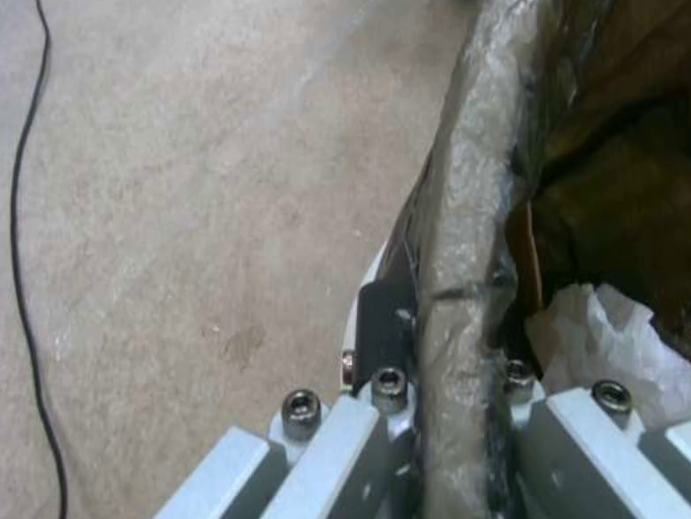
Question: How far away from the viewer does the spot at 165,358 sit, in cm?
Answer: It's roughly 47.9 centimeters from the lens.

Question: How much further from the lens than the spot at 180,449 is the spot at 72,211, in cm?
Answer: By about 15.6 centimeters.

Question: What distance is the spot at 72,377 from the camera at, in cm?
Answer: I'd say 48.8 centimeters.

Question: Tell me if the spot at 139,430 is nearer to the camera than 100 centimeters.
Answer: yes

Question: Which is nearer in depth, the spot at 56,128 or the spot at 155,413?
Answer: The spot at 155,413 is closest.

Question: I'm wondering how far the spot at 56,128 is from the spot at 139,430. Give it in cm.
Answer: Looks like 41.6 centimeters.

